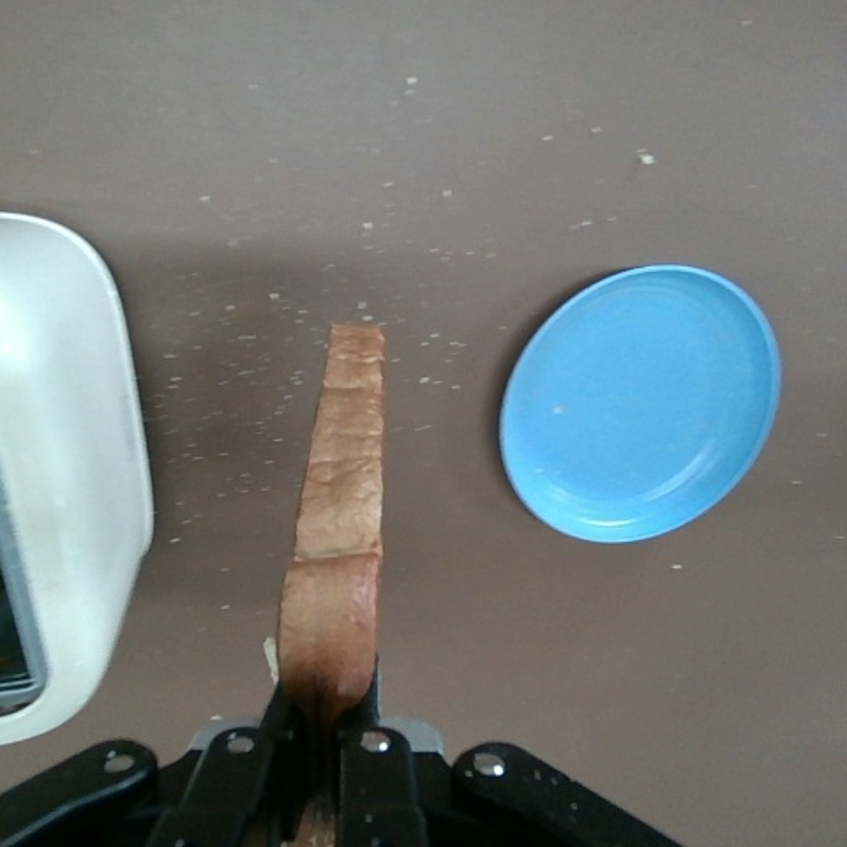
<question>Sweeping sideways from the photo's centre, which direction gets you to the plate at (641, 397) before you hit the edge, right or left?
A: right
B: left</question>
<answer>A</answer>
<question>If the plate at (641, 397) gets towed away from the middle of the image, which side goes last, left or right?
A: right
B: left</question>
<answer>B</answer>
